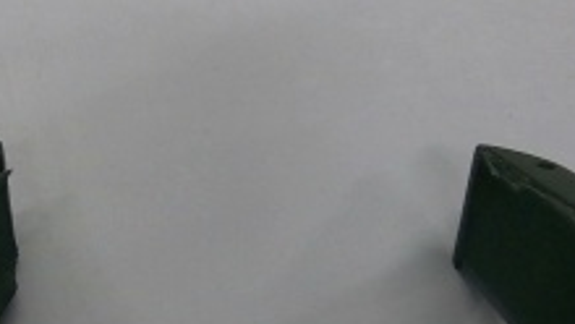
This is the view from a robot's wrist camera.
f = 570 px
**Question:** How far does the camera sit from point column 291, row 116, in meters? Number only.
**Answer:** 0.122

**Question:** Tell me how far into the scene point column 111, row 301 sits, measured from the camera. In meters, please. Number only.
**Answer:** 0.096

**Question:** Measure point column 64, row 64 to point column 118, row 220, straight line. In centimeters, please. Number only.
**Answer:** 4.0

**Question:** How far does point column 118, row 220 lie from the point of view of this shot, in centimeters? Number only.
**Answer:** 10.4

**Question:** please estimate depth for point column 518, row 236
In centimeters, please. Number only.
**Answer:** 8.2

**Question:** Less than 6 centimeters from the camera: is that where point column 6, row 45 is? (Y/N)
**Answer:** N.

